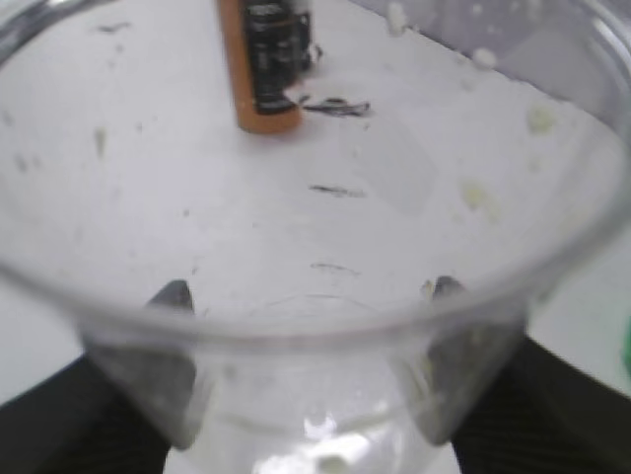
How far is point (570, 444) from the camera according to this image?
6.2 centimetres

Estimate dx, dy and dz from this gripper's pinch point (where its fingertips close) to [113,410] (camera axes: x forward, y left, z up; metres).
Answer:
(-0.051, 0.028, -0.002)

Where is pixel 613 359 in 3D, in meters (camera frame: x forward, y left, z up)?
(0.193, -0.117, -0.056)

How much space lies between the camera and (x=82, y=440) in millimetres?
60

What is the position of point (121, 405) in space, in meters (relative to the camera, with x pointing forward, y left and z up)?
(0.073, 0.029, -0.028)

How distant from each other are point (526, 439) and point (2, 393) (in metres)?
0.187

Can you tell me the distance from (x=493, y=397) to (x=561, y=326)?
0.141 m

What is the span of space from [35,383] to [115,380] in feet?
0.446

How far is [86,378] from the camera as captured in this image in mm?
77

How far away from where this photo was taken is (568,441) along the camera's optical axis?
2.45 inches

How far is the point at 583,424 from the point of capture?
64 millimetres

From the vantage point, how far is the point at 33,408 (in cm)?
6.8

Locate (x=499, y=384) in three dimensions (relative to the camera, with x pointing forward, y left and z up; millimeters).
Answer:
(83, -31, -28)

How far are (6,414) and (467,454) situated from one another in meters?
0.082

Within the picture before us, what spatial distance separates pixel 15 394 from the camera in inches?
7.10

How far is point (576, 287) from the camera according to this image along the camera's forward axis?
22.3 cm

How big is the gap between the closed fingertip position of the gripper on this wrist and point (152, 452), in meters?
0.047

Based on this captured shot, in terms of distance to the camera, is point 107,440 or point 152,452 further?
point 152,452

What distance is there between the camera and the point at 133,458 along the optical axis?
0.078 metres

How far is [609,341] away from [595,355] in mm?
11
